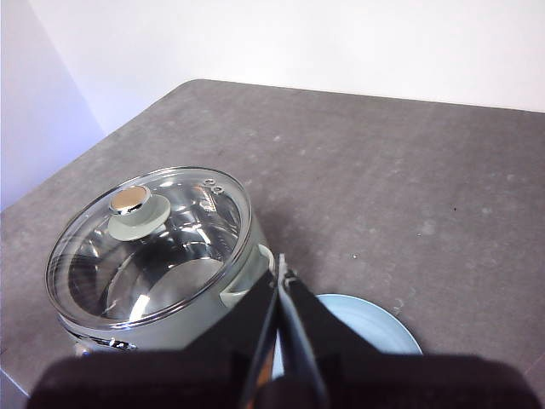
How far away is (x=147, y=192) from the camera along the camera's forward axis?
40.8 cm

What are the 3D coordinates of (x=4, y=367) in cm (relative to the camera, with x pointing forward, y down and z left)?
(50.6, 21.8, 36.4)

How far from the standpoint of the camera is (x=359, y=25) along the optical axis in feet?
2.50

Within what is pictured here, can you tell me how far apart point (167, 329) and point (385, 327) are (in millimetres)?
237

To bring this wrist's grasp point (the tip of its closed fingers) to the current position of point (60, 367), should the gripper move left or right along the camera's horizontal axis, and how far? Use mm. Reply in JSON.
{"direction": "left", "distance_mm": 31}

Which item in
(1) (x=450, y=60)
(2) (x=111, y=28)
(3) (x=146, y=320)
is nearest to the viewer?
(3) (x=146, y=320)

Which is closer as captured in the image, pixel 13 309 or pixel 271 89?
pixel 13 309

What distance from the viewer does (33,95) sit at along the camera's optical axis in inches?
53.84

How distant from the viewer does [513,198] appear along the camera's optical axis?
0.55m

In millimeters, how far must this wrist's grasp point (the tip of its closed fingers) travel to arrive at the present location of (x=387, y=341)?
344

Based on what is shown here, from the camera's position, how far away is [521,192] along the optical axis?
0.55 m

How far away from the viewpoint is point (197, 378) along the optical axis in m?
0.05

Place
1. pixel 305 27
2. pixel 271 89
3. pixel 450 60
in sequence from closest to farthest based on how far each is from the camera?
pixel 450 60 → pixel 305 27 → pixel 271 89

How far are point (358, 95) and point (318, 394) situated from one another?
0.84 m

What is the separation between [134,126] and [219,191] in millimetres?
568

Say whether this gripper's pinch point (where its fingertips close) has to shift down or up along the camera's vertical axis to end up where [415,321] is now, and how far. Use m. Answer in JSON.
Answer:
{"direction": "down", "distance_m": 0.111}

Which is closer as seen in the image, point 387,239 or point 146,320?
point 146,320

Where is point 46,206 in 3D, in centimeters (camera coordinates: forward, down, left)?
(76.1, 0.6, 45.9)

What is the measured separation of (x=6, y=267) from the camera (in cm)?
65.2

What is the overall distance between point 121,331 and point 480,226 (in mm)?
461

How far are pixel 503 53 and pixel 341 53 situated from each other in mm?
304

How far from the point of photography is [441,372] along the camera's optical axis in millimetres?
55

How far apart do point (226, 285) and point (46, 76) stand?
1376mm

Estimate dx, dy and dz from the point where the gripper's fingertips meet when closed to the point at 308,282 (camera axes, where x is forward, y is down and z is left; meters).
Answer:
(0.380, 0.080, -0.039)

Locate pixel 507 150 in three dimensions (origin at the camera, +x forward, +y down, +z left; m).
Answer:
(0.624, -0.086, -0.368)

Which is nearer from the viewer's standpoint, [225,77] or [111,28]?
[225,77]

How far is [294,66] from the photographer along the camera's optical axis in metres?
0.90
